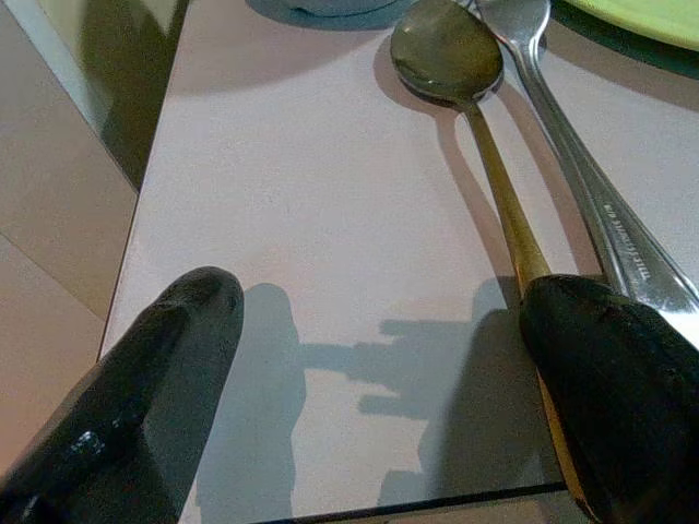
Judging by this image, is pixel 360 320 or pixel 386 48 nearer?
pixel 360 320

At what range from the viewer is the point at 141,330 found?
7.1 centimetres

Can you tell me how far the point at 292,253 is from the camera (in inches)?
4.71

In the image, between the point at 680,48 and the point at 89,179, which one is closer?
the point at 680,48

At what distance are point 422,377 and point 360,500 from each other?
28 millimetres

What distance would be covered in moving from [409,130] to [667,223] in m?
0.073

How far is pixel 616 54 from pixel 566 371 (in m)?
0.112

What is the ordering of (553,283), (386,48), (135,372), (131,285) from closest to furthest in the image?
(135,372) < (553,283) < (131,285) < (386,48)

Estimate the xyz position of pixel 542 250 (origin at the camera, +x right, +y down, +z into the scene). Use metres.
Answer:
(0.048, -0.001, 0.109)

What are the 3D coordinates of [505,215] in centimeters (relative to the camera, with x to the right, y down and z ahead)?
(3.9, -1.0, 11.1)

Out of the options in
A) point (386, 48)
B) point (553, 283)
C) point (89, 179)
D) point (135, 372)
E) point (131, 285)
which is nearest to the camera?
point (135, 372)

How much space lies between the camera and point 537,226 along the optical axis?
113 millimetres

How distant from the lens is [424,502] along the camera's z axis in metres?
0.086

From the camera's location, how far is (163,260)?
123mm

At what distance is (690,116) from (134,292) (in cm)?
16.1

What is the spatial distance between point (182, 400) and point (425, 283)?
0.063 meters

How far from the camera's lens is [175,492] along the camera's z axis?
70 mm

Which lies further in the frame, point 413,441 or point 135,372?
point 413,441

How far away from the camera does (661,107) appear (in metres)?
0.126

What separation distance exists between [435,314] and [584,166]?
0.179ft

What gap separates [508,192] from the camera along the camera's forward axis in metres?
0.114

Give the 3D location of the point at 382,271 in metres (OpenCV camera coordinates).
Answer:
(0.009, 0.004, 0.114)

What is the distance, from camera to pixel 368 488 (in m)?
0.089
